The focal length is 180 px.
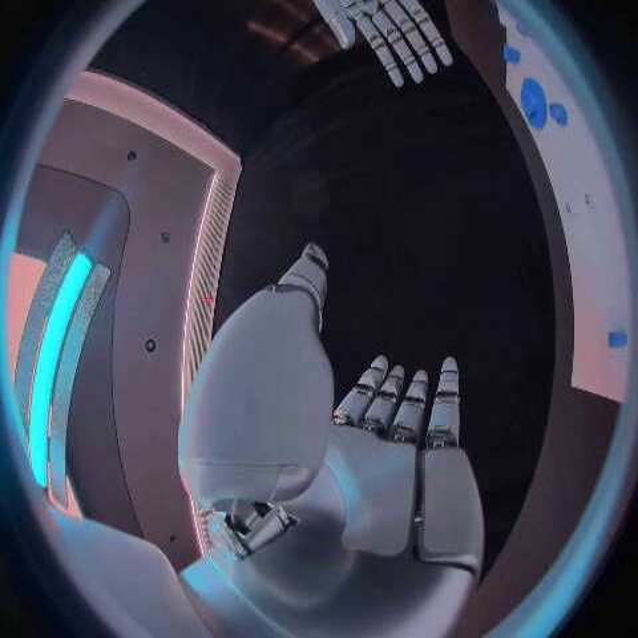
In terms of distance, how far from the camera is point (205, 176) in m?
1.144

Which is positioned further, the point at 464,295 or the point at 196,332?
the point at 196,332

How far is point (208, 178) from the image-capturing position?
1.167 meters

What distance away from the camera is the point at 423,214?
498 mm

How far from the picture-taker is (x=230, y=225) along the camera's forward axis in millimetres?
1175

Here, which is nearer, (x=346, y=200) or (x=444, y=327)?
(x=444, y=327)

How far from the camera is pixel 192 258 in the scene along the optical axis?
1156mm

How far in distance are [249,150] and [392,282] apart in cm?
145.0

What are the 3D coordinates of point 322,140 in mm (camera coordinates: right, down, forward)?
(3, -731, 747)

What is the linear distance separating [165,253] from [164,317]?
14.59 inches

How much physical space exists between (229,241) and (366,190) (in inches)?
39.31

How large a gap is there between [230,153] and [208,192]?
0.339 metres

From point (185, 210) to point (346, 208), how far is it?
126.8 cm

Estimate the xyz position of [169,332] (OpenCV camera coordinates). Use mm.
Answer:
(-1113, 83, 1033)

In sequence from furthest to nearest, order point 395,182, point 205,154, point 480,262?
point 205,154
point 395,182
point 480,262

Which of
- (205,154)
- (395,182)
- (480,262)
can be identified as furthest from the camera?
(205,154)

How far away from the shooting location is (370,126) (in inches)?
23.86

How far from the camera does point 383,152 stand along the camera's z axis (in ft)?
1.888

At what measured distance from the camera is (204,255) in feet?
3.856

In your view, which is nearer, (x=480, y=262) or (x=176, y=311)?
(x=480, y=262)

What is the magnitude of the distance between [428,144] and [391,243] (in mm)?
373

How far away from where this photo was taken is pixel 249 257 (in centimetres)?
98.6

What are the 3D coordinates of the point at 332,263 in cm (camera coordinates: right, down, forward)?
(4.2, -16.8, 67.5)
